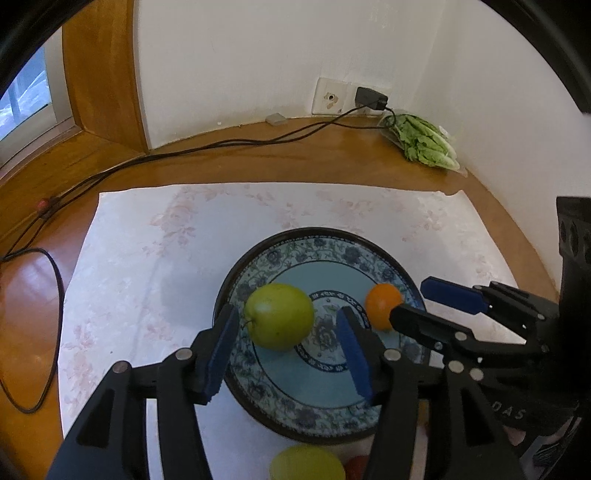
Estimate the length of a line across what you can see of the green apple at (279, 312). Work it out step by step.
True size ~ 4.2 cm
Edge pixels: (278, 351), (280, 283)
Size in pixels = sqrt((280 - 278)**2 + (351 - 283)**2) = 68 px
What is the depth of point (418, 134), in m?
0.386
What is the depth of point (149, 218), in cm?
20.3
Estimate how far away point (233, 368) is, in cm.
13.0
